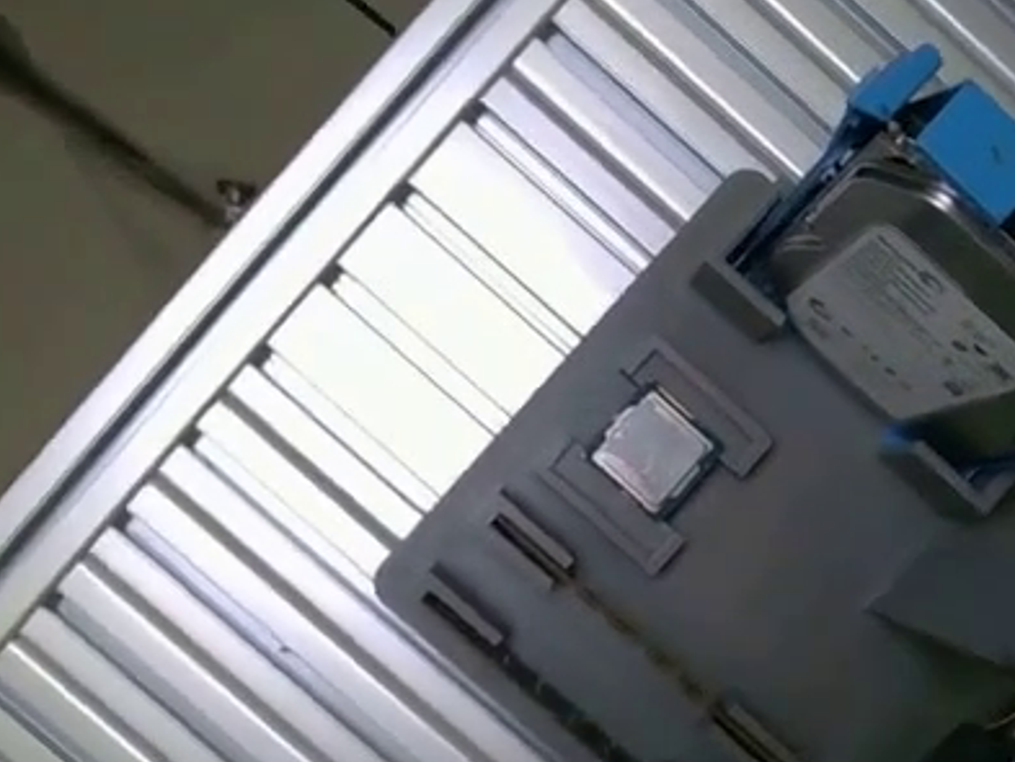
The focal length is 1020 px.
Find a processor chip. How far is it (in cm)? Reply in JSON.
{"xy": [654, 453], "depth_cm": 35.8}
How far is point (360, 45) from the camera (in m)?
1.128
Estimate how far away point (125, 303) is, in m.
1.138
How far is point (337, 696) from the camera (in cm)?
37.9
